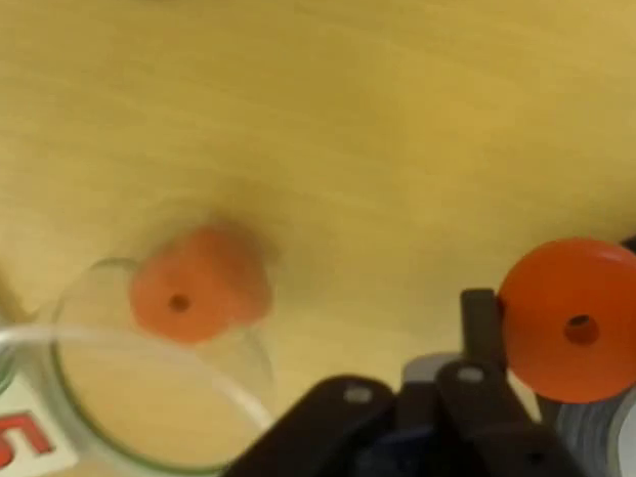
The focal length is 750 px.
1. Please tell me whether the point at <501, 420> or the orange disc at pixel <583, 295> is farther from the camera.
The orange disc at pixel <583, 295>
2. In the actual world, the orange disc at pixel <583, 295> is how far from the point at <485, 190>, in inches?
4.5 inches
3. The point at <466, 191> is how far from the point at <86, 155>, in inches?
5.1 inches
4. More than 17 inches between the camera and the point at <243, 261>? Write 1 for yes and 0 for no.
0
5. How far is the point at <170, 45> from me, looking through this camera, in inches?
9.7 inches
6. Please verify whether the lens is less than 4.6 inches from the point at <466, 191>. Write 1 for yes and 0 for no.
0
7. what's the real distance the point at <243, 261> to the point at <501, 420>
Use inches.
6.9 inches
